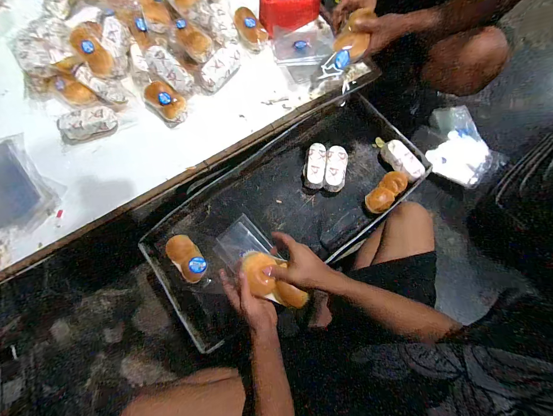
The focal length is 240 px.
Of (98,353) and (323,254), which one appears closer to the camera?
(323,254)

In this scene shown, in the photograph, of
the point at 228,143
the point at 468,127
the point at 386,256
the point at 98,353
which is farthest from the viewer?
the point at 468,127

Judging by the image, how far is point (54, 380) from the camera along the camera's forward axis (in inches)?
27.56

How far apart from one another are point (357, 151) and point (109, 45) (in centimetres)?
77.7

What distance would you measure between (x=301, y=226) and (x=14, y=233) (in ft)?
2.458

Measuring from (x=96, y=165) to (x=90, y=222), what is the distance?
15.8 centimetres

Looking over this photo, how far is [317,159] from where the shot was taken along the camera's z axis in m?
0.735

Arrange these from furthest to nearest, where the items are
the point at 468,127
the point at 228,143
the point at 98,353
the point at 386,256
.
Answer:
the point at 468,127
the point at 98,353
the point at 228,143
the point at 386,256

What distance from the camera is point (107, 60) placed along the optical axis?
668mm

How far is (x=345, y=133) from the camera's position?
788 mm

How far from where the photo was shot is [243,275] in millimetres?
422

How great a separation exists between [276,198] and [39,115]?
0.724m

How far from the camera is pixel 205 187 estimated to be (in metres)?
0.729

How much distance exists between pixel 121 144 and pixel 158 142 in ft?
0.325

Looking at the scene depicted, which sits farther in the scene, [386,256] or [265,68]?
[265,68]

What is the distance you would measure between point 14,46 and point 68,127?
277mm

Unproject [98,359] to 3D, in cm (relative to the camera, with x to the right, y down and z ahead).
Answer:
(-56.1, 47.8, 76.6)

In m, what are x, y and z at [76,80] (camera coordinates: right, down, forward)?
(-0.557, -0.353, 0.674)

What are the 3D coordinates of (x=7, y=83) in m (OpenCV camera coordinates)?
(-0.804, -0.372, 0.727)

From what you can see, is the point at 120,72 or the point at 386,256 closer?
the point at 386,256

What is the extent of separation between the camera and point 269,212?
2.373 feet

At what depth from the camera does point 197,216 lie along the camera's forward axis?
29.33 inches

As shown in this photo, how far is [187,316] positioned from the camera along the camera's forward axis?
65.2cm
